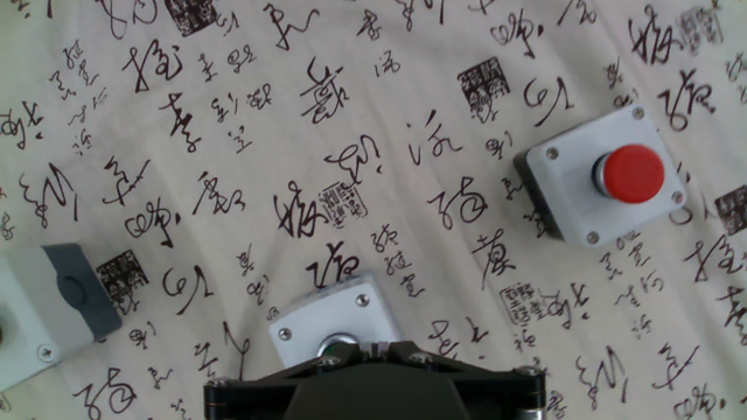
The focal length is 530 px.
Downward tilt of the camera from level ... 89 deg
